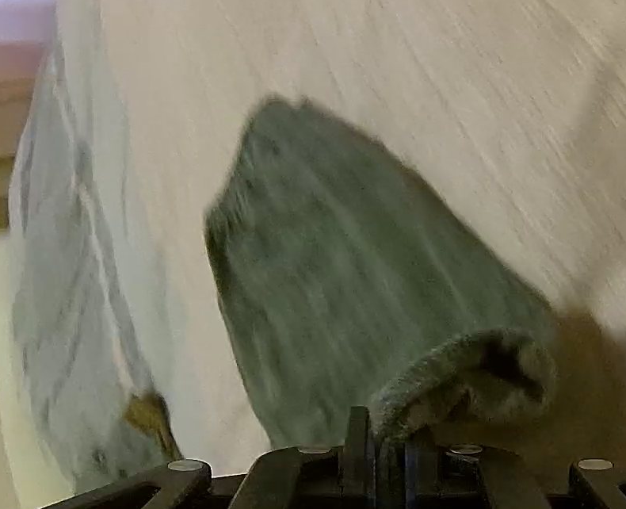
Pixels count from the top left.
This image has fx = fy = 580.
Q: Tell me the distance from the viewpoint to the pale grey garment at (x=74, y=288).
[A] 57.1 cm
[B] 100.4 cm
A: [B] 100.4 cm
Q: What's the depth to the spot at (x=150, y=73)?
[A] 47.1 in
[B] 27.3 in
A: [B] 27.3 in
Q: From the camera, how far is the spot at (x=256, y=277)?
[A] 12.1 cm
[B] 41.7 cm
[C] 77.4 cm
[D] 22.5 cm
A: [B] 41.7 cm
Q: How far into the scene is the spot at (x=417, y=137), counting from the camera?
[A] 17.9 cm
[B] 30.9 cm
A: [B] 30.9 cm
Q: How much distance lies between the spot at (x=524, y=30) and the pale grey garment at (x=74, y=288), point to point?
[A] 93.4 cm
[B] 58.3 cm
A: [A] 93.4 cm
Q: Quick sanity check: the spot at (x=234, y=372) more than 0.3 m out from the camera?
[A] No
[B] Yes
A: [B] Yes
